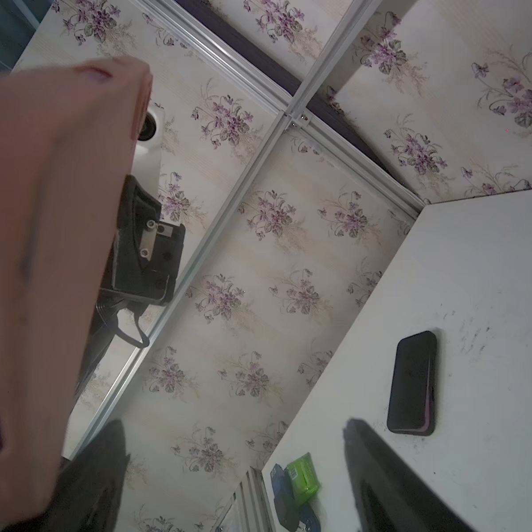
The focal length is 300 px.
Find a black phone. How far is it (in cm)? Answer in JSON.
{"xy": [408, 414], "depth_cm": 43.4}
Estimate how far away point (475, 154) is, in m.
0.53
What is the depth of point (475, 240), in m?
0.52
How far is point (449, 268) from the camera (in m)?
0.53
